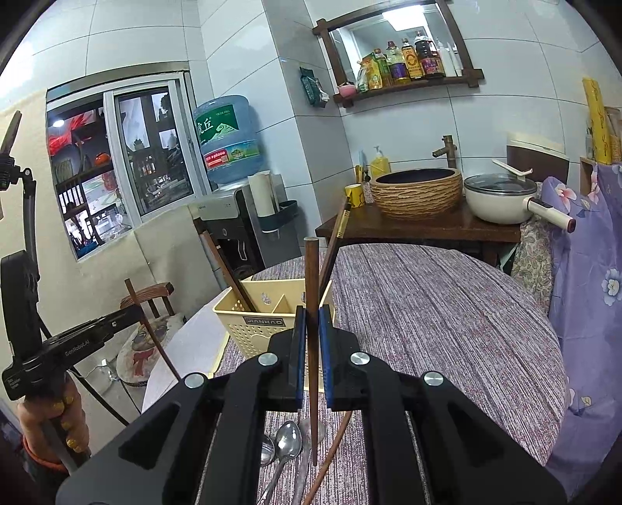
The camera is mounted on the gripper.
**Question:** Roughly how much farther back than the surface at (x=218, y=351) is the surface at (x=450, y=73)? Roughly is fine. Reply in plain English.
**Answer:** The gap is 25 centimetres.

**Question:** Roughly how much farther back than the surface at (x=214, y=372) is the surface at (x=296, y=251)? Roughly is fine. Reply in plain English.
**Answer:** The gap is 80 centimetres.

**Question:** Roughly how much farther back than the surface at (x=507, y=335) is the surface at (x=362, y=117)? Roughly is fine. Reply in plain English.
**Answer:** The gap is 82 centimetres.

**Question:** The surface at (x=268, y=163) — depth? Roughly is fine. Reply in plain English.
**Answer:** It's 105 centimetres away.

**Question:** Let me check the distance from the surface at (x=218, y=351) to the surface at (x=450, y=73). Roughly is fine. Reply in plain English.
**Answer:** approx 125 centimetres

